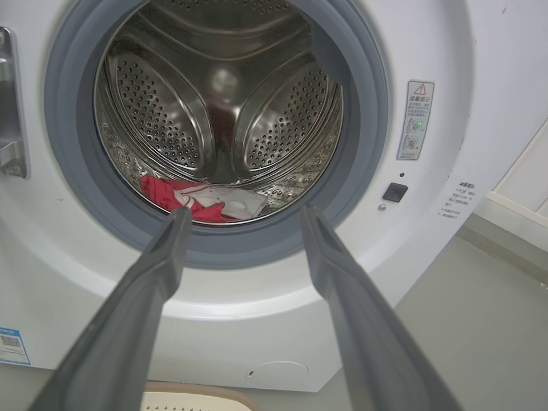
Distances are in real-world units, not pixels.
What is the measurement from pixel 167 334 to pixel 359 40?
0.441m

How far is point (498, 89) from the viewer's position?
0.266 m

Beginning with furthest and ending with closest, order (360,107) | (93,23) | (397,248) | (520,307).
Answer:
(520,307), (397,248), (360,107), (93,23)

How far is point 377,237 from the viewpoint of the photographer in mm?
373

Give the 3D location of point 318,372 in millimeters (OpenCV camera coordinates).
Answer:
(81, 308, 528)

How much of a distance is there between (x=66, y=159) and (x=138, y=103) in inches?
16.02

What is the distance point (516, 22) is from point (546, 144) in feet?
5.260

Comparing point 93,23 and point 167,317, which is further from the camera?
point 167,317

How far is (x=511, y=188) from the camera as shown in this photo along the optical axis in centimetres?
152.6

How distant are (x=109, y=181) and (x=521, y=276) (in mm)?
1684

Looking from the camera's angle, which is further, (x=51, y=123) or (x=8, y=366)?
(x=8, y=366)

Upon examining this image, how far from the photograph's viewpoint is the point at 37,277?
1.052 feet

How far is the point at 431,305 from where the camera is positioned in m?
0.964

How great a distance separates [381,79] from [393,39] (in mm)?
33

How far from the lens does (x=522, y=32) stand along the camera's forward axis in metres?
0.240

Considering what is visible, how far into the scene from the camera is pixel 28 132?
0.247 m

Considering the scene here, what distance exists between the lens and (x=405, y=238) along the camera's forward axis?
35.7 centimetres

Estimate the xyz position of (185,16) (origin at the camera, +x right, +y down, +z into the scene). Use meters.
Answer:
(-0.170, -0.366, 0.513)

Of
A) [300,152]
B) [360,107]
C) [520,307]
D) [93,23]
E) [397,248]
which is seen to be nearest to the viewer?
[93,23]

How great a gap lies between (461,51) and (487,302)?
1.134 m

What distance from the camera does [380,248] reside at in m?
0.373

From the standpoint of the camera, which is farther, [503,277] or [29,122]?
[503,277]

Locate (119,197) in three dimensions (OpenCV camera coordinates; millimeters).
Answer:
(-194, -9, 336)
